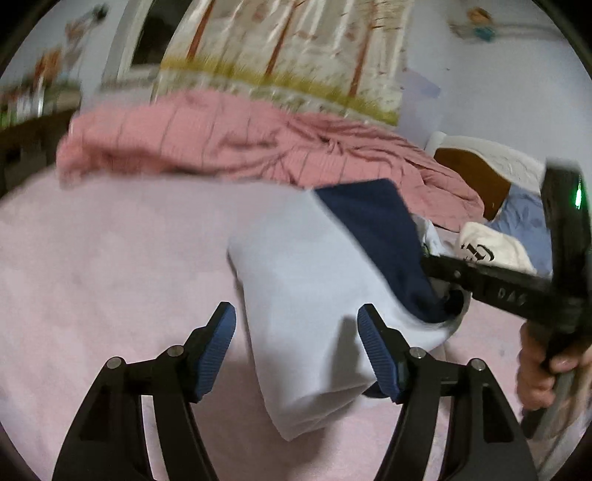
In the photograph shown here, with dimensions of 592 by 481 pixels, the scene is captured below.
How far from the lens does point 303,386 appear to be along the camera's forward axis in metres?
0.116

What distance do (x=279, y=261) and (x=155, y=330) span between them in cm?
13.6

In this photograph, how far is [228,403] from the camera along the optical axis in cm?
14.0

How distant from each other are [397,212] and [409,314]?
0.313 feet

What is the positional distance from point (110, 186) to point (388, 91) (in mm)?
1401

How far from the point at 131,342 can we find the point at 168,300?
6.4 cm

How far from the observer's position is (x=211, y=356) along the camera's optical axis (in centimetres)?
7.8

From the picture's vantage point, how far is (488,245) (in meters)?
0.404

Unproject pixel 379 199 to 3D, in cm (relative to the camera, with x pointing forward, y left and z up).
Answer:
(20.4, -8.1, 4.5)

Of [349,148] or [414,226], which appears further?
[349,148]

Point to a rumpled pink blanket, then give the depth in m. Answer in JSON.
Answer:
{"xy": [229, 141], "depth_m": 0.523}

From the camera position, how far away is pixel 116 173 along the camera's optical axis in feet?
1.430

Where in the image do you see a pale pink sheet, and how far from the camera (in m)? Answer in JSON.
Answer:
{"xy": [111, 266], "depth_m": 0.213}

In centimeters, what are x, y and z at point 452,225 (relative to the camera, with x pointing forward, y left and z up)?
(72.6, -61.4, 8.5)

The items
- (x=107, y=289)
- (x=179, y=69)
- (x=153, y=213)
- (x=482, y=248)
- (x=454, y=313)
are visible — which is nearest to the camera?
(x=454, y=313)

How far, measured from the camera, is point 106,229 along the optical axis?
0.861 feet

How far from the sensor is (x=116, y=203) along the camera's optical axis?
12.90 inches

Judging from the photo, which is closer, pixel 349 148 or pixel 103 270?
pixel 103 270

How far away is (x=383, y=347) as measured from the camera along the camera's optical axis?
7.7 cm
